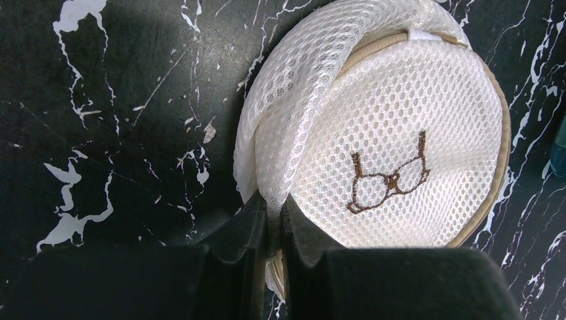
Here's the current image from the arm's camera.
Measured from the camera, the point at [538, 124] is 24.0 cm away.
Along the camera's viewing axis, the point at [41, 38] is 10.3 cm out.
The camera's distance to the point at [55, 117] comes out to 11.2 cm.
The distance of the point at [283, 99] from the point at [127, 125] is about 6.8 cm.
Of the two, the point at [127, 125] and the point at [426, 165], the one nearest the camera is the point at [127, 125].
The point at [283, 99] is at a depth of 12.1 cm.
As the crow flies, the point at [538, 124] to the point at [55, 117] is 33.3 cm.
Relative to the camera, the point at [306, 255] sits at a depth of 7.0 cm.
